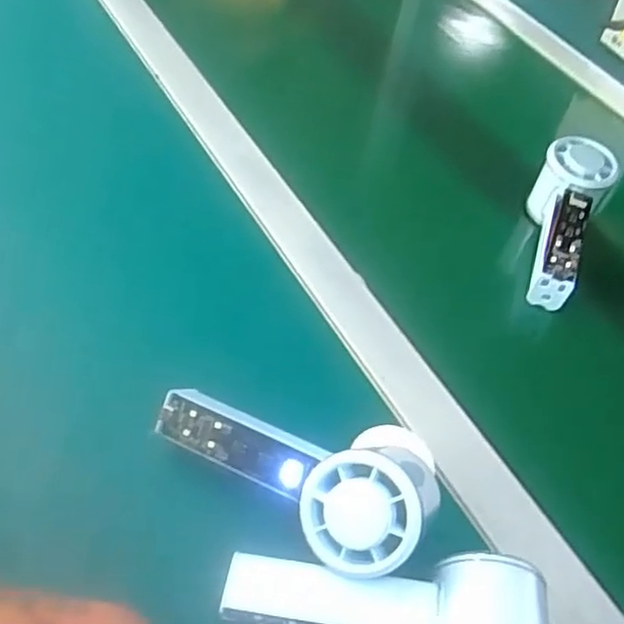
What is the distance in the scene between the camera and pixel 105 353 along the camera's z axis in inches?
42.38

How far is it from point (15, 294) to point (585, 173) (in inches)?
33.01

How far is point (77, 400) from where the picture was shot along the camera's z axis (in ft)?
3.489

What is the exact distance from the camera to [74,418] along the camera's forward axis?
1058 millimetres

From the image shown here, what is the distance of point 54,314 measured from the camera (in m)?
1.061

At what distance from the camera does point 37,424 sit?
104.4cm

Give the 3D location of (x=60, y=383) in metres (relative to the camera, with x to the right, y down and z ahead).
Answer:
(-0.390, 0.112, 1.065)

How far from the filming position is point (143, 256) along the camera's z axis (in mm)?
1061

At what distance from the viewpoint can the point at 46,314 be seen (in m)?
1.060

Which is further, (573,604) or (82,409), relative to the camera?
(82,409)

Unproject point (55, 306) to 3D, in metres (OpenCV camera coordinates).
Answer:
(-0.393, -0.007, 1.060)

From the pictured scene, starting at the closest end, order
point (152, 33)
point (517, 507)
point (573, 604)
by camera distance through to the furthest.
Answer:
point (573, 604) < point (517, 507) < point (152, 33)

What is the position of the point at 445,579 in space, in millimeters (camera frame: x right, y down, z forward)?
(63, 125, 311)

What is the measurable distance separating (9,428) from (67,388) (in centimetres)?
10.2

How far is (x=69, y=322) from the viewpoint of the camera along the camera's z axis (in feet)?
3.497

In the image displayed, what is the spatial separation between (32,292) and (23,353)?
0.094m

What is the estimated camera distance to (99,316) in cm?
107.0

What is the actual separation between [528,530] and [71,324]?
85.9 cm

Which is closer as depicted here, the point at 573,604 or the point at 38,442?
the point at 573,604

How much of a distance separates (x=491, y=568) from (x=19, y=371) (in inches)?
35.81

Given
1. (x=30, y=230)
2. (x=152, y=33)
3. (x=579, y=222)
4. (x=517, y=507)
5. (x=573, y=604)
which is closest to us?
(x=573, y=604)

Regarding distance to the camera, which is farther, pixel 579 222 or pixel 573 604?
pixel 579 222

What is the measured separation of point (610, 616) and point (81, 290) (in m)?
0.900
